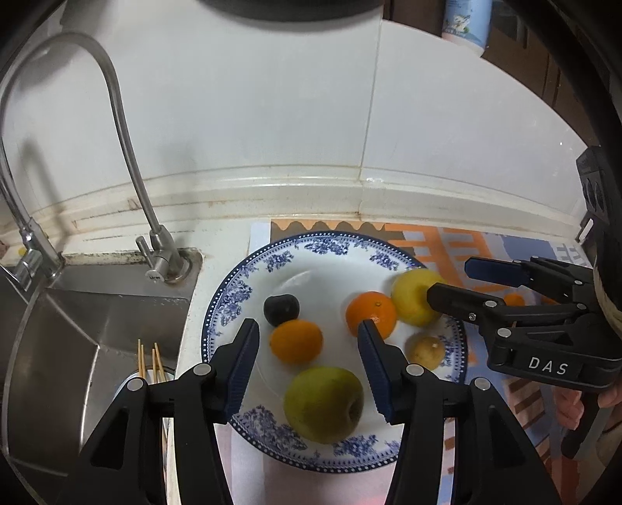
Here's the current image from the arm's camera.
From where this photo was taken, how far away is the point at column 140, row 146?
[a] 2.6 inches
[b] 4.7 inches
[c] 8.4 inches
c
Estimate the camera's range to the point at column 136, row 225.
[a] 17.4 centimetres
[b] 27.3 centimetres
b
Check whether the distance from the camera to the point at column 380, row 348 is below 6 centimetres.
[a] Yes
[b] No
b
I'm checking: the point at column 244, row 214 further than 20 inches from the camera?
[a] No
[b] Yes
a
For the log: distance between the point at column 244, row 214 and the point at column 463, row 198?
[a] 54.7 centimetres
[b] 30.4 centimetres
b
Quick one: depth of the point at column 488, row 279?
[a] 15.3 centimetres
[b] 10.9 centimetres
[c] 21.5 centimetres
a
